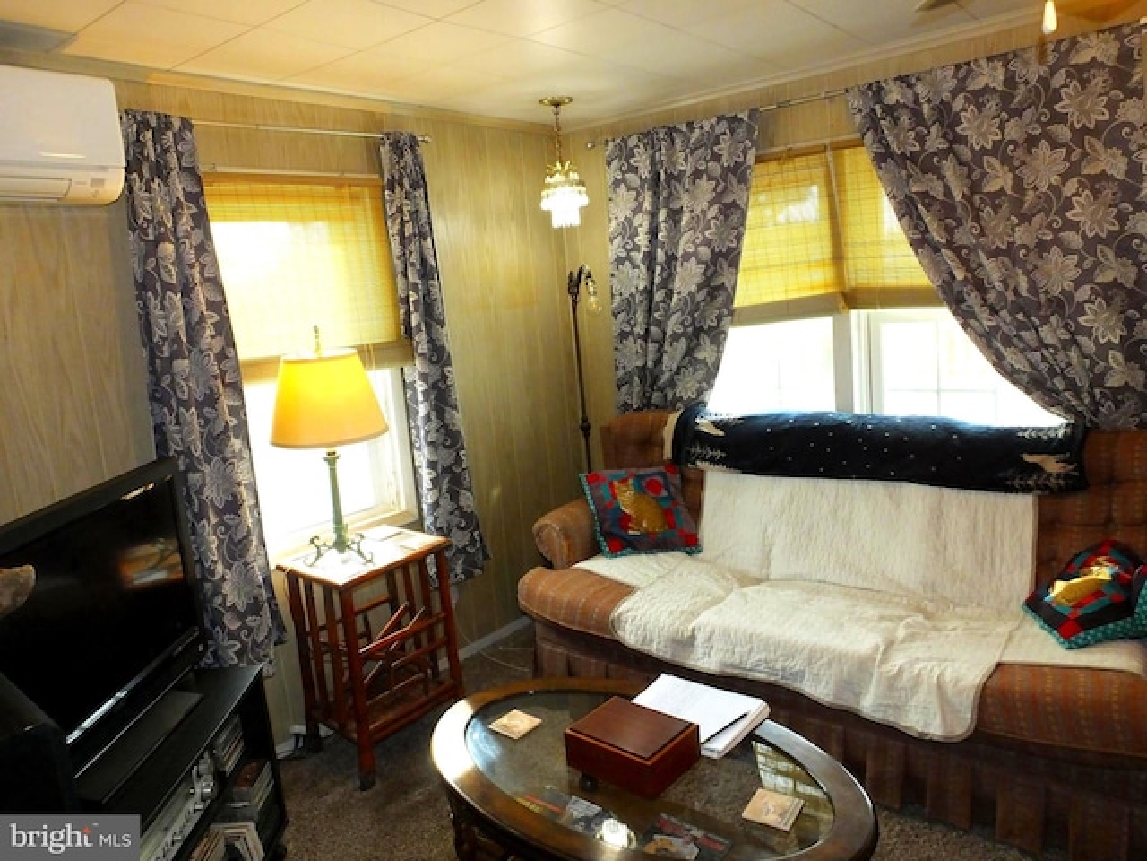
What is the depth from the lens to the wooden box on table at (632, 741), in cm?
196.4
